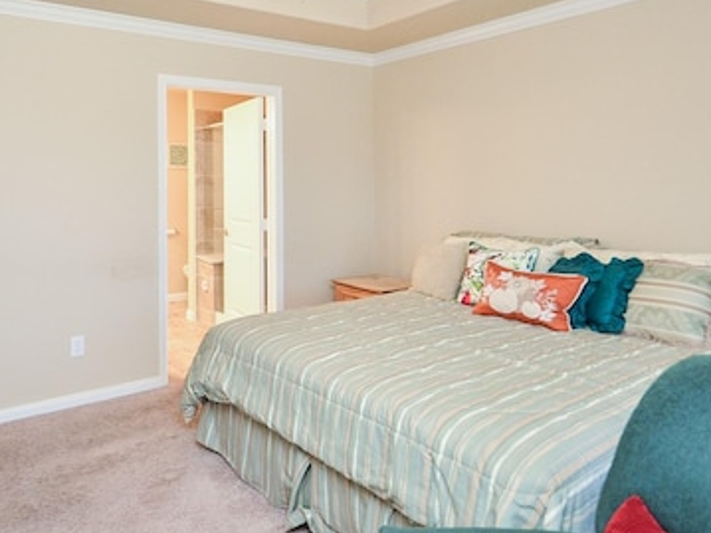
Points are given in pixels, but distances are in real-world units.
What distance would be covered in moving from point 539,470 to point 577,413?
35 centimetres

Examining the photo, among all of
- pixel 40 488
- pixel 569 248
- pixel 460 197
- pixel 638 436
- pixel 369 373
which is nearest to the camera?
pixel 638 436

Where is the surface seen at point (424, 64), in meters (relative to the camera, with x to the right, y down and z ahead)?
(0.51, -1.51, 4.49)

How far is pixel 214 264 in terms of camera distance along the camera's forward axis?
561cm

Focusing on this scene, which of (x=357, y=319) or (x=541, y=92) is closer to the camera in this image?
(x=357, y=319)

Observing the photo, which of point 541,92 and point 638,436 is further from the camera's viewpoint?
point 541,92

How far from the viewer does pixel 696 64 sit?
3.15 meters

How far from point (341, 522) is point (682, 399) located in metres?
1.39

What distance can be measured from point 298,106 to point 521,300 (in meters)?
2.35

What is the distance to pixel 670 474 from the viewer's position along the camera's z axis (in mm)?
1221

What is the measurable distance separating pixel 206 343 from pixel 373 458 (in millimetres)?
1314

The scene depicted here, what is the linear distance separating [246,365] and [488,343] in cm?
106

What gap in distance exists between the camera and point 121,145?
12.2 ft

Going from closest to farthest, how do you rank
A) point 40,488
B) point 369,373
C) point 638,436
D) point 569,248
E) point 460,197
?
point 638,436, point 369,373, point 40,488, point 569,248, point 460,197

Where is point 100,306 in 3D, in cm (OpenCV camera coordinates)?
(-160, 24, 375)

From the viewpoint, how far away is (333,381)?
2304 mm

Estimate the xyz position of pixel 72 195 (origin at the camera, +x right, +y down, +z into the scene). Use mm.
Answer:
(-1723, -434, 3571)

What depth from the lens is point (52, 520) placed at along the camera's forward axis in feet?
8.11

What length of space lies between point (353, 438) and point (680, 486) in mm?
1140

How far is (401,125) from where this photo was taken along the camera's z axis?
4744 mm

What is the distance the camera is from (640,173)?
3.41 m

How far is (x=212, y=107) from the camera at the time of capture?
622 centimetres

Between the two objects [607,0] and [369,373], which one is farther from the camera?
[607,0]
